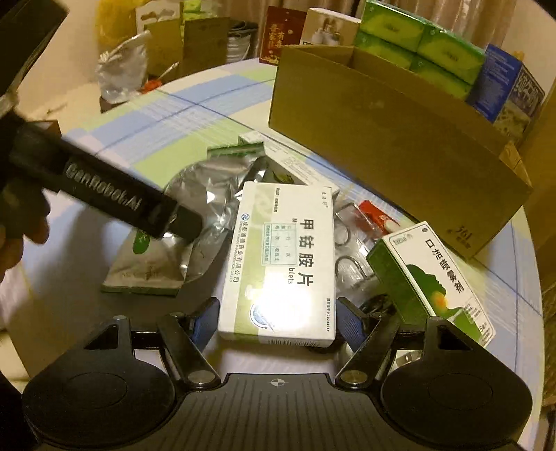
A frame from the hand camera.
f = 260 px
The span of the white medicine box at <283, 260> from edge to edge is 6.0 centimetres.
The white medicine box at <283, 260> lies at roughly 14.8 centimetres from the camera.
